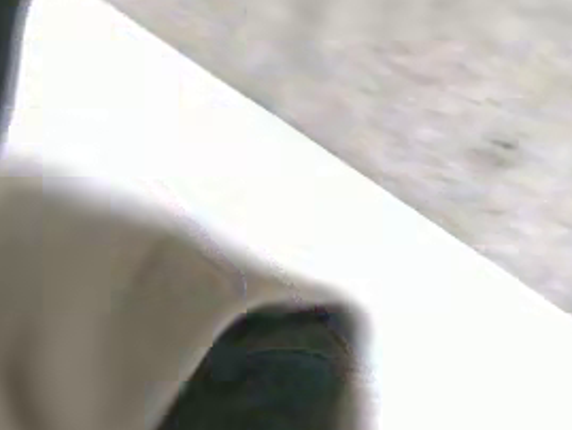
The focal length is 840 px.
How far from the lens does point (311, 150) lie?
2.014 ft

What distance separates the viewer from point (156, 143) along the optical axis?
0.499 metres

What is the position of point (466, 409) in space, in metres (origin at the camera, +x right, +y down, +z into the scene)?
(0.089, 0.095, 0.414)

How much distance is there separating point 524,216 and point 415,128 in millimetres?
98

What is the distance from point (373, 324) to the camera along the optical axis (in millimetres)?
444

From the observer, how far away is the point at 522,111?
55.7 cm

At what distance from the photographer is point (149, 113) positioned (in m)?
0.532

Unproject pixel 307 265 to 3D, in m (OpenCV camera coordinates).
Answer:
(0.012, 0.027, 0.464)

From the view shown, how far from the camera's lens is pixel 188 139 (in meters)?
0.527

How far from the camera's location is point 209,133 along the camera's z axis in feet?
1.816

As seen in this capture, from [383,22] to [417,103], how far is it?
62 mm

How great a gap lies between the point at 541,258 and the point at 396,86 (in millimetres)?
159

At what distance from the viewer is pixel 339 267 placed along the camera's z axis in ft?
1.573

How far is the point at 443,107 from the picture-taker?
0.579 meters

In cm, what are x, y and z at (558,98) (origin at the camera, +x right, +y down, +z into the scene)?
(18.3, -7.8, 54.4)
